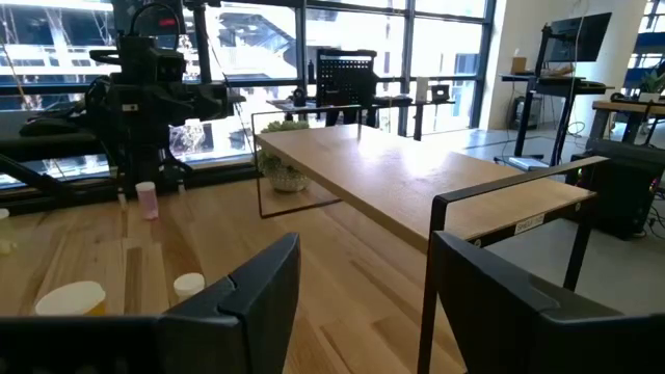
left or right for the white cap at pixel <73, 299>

left

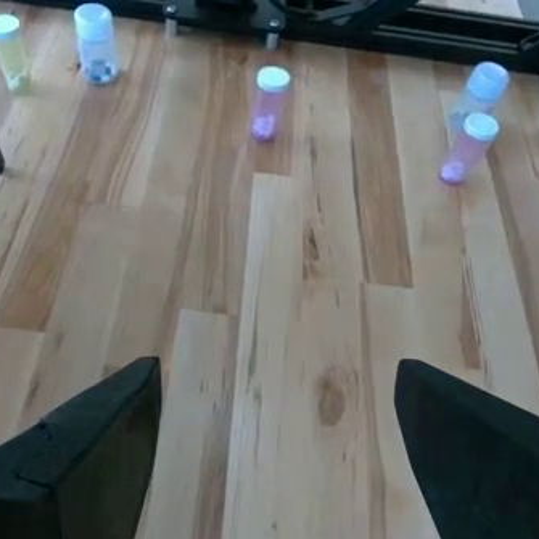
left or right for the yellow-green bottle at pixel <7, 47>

left

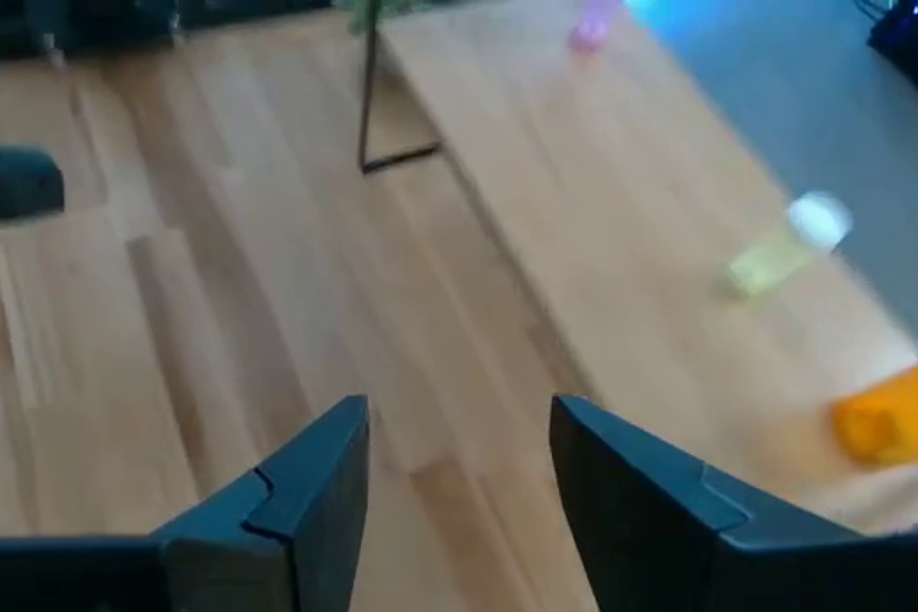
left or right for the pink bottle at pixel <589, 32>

right

